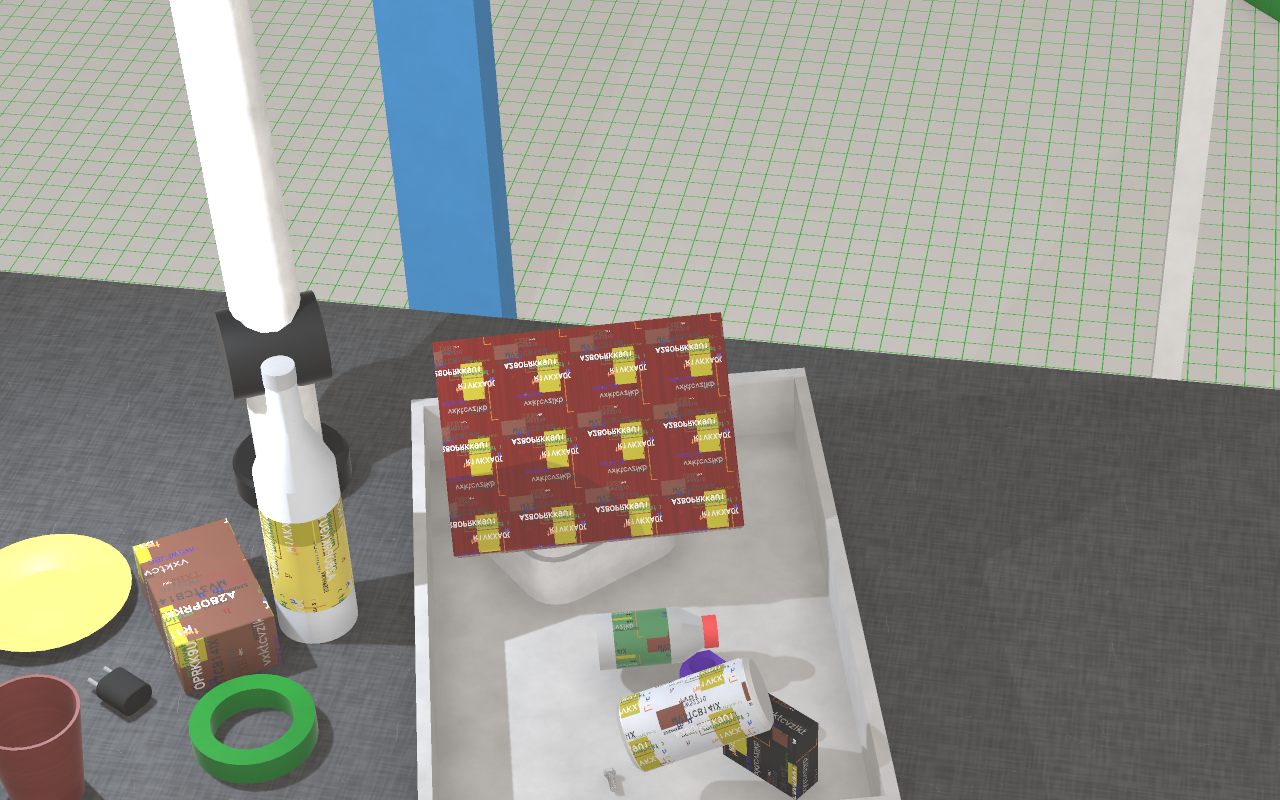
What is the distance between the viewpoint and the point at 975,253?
14.269ft

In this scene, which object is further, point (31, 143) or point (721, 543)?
point (31, 143)

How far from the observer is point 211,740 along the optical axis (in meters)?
2.214

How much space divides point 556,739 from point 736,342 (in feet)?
2.018

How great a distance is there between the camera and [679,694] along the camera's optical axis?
82.80 inches

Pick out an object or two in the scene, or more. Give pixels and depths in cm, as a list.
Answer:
- plate (58,590): 240.9 cm

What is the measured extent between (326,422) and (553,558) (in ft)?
1.265

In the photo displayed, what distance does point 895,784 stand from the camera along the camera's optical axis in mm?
2072

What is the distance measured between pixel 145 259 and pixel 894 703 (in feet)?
8.226

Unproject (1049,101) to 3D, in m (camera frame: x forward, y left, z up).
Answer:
(4.734, -0.781, 0.569)

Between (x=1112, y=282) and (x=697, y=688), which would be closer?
(x=697, y=688)

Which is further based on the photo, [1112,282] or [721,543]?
[1112,282]

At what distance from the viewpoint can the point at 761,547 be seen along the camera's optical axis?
242.0 cm

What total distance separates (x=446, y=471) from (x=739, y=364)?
461 mm

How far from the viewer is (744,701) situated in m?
2.085

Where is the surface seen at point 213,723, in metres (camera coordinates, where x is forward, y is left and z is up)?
(2.247, 0.386, -0.293)

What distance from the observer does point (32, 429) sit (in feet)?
8.583

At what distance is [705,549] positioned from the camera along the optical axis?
95.32 inches
